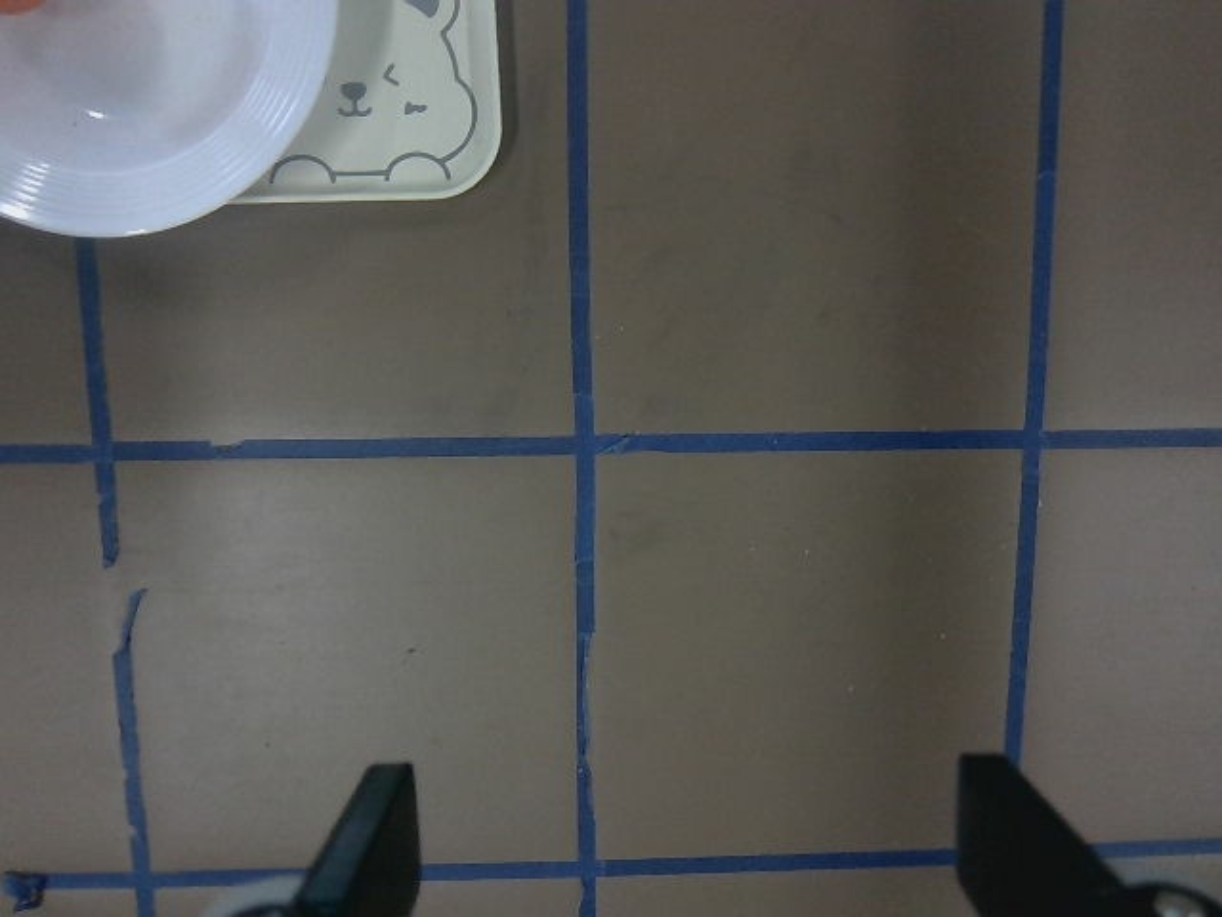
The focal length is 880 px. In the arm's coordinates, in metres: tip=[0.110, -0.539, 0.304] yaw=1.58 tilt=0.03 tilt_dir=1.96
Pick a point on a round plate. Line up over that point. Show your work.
Round plate: at (146, 109)
Where the gripper would land: (624, 520)
Gap right in the image ≈ -0.228 m
Gap up in the image ≈ 0.209 m
Image right, in the arm's axes = (cos(yaw), sin(yaw)) = (cos(1.58), sin(1.58)) = (-0.009, 1.000)
Image up, in the arm's axes = (-sin(yaw), cos(yaw)) = (-1.000, -0.009)
Move = gap right · image right + gap up · image up = -0.228 · (-0.009, 1.000) + 0.209 · (-1.000, -0.009) = (-0.207, -0.230) m
Goal = tip + move = (0.110, -0.539) + (-0.207, -0.230) = (-0.097, -0.769) m
Distance to move = √((-0.207)² + (-0.230)²) = 0.309 m
Lined up before moving (within 0.02 m)? 0.309 ≥ 0.02, so no
